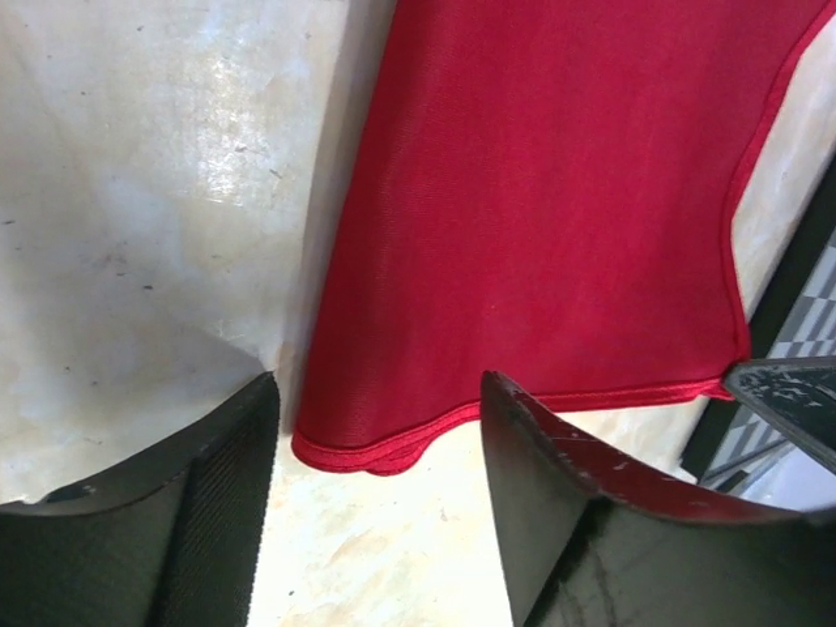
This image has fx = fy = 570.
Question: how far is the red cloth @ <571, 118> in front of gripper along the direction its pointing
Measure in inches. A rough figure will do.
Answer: Approximately 3 in.

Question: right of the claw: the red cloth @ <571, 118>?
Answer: Yes

